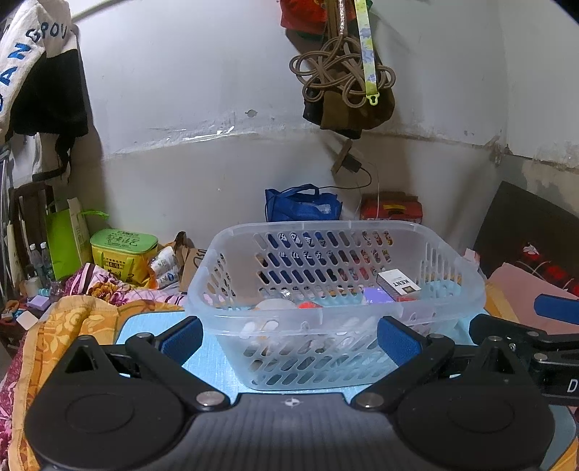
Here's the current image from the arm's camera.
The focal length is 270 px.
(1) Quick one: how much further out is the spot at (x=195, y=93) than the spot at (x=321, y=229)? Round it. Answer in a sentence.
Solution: The additional distance from the camera to the spot at (x=195, y=93), beyond the spot at (x=321, y=229), is 0.43 m.
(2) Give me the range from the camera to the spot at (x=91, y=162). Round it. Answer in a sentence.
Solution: The camera's distance to the spot at (x=91, y=162) comes out to 0.82 m.
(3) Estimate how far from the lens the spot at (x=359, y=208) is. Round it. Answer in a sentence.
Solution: From the lens, the spot at (x=359, y=208) is about 1.02 m away.
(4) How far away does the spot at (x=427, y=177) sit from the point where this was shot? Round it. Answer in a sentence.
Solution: From the look of it, the spot at (x=427, y=177) is 0.98 m from the camera.
